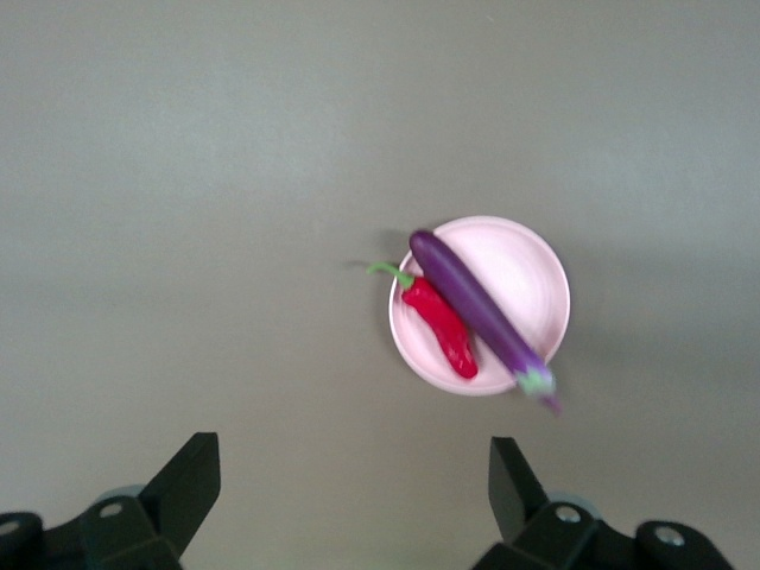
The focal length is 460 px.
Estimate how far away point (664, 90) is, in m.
0.479
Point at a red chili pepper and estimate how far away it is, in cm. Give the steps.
Pixel: (420, 296)
Opposite edges: (387, 264), (477, 366)
Span in the image = √((477 − 387)² + (366 − 264)²) = 136 px
True span ≈ 15.6 cm
Depth = focal length × true span ÷ span in the image = 460 × 15.6 ÷ 136 = 52.8 cm
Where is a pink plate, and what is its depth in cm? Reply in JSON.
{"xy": [511, 260], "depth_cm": 51.6}
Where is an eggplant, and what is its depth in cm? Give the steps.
Pixel: (444, 270)
Opposite edges: (475, 332), (500, 310)
Span in the image = √((500 − 475)² + (332 − 310)²) = 33 px
True span ≈ 3.5 cm
Depth = focal length × true span ÷ span in the image = 460 × 3.5 ÷ 33 = 48.8 cm
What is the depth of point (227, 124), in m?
0.501
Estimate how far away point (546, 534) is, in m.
0.098
